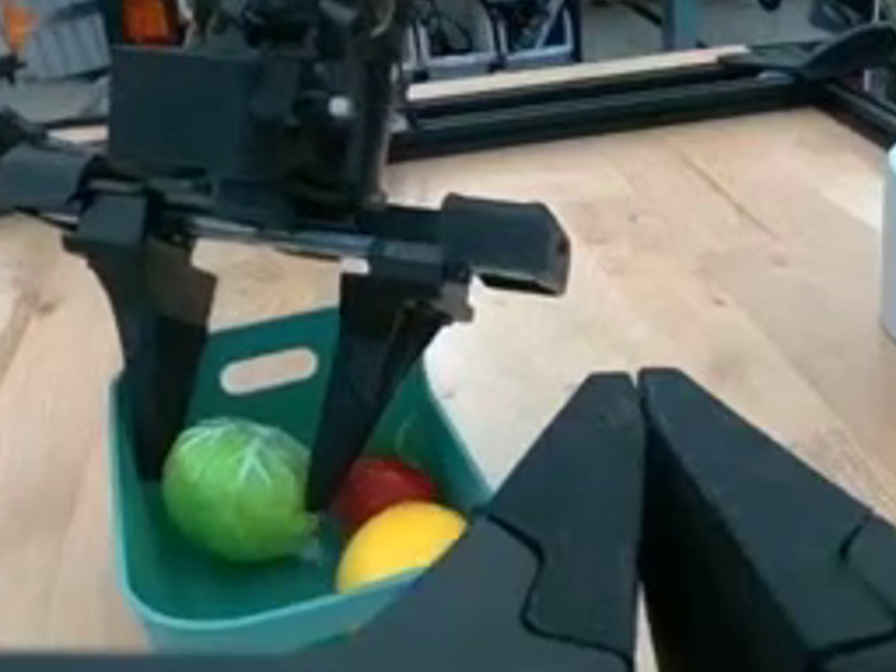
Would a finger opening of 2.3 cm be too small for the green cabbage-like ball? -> yes
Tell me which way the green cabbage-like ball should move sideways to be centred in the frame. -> right
